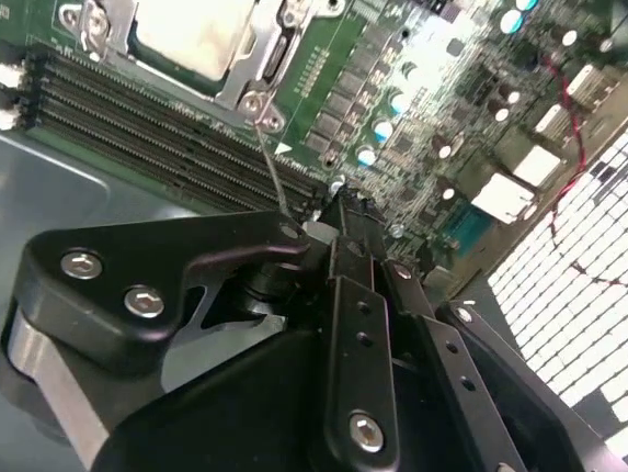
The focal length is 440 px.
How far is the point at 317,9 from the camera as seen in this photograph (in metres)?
0.175

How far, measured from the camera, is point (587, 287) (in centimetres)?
14.7

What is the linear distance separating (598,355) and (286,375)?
0.365 ft

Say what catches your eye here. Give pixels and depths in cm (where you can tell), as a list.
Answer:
- cpu cover [260, 46]: 18.0 cm
- thin wire locking lever [271, 161]

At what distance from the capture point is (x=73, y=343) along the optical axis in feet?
0.221

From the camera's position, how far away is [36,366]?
0.234 feet

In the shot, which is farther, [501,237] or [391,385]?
[501,237]

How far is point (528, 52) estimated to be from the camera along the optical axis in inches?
7.08

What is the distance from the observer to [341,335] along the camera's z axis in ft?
0.260

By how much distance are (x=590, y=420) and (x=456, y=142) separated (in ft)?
0.409

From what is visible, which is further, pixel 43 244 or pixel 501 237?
pixel 501 237

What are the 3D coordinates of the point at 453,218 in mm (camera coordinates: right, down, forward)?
(72, -9, 224)

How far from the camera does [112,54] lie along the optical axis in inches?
7.34

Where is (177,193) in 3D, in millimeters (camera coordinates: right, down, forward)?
(-70, -21, 223)

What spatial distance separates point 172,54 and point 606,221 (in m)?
0.180

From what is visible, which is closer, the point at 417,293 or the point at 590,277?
the point at 417,293

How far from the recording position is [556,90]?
0.180 meters

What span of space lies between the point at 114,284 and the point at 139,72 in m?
0.151
